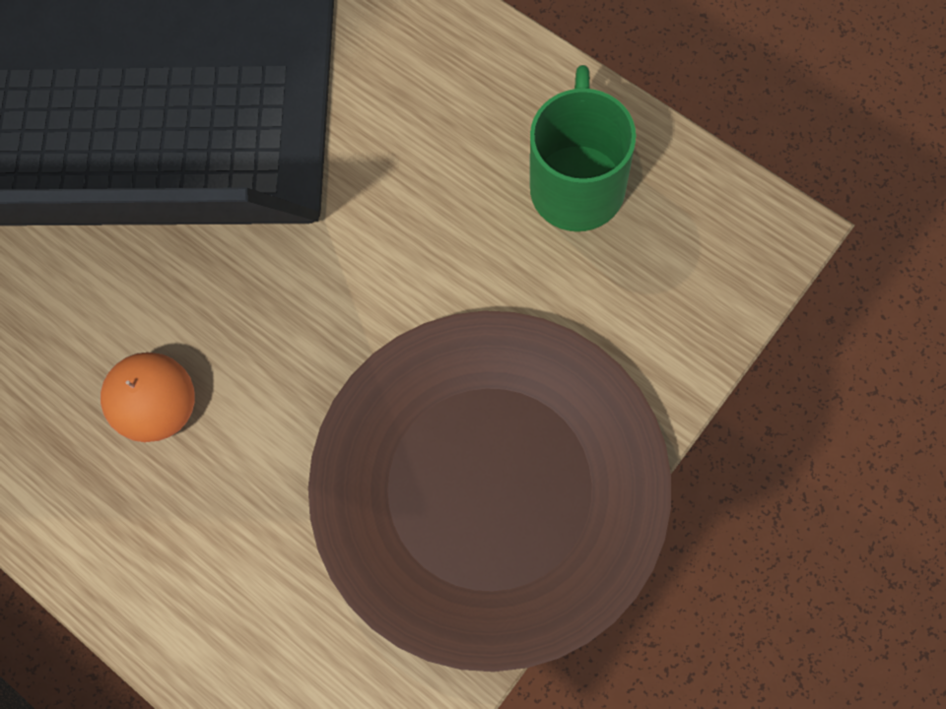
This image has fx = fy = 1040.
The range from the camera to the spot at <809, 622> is 53.7 inches.
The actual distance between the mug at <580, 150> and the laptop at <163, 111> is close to 13.1 inches.
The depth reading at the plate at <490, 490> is 28.9 inches.
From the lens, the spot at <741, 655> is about 53.4 inches away.
